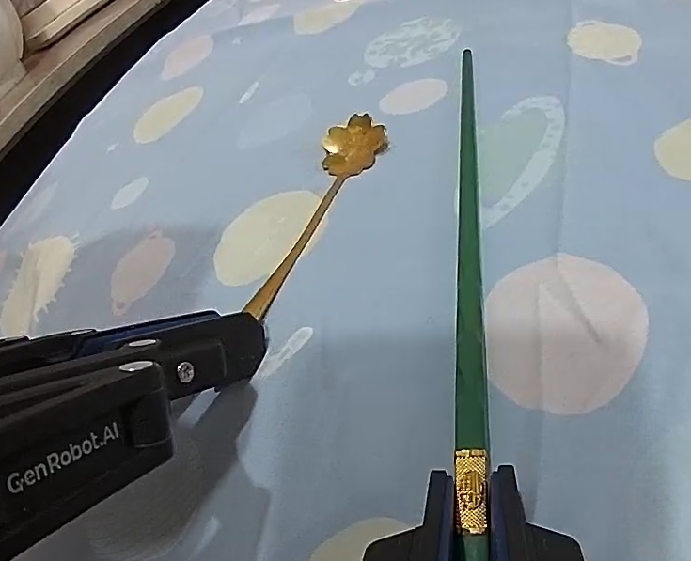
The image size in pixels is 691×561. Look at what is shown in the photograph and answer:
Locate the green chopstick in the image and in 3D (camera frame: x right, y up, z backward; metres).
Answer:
[469, 241], at (0.036, 0.011, -0.167)

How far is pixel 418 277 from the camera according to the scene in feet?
0.557

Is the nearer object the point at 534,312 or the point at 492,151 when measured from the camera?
the point at 534,312

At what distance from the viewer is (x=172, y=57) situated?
0.427m

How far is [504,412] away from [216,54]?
13.57 inches

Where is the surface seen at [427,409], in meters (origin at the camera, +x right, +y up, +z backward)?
(0.020, -0.031, -0.139)

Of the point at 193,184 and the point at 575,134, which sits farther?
the point at 193,184

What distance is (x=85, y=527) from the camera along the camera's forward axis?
6.25 inches

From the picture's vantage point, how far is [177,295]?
214 millimetres

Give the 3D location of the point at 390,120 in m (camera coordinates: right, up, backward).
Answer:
(0.017, 0.067, -0.238)

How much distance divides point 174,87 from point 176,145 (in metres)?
0.092

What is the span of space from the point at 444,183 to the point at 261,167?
91mm

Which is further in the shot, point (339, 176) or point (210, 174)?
point (210, 174)

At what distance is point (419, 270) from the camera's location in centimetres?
17.2

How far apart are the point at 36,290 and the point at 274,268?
0.508ft

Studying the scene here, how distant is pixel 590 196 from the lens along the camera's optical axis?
6.53 inches

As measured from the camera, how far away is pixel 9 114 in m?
0.428

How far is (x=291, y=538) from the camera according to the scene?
0.130 m
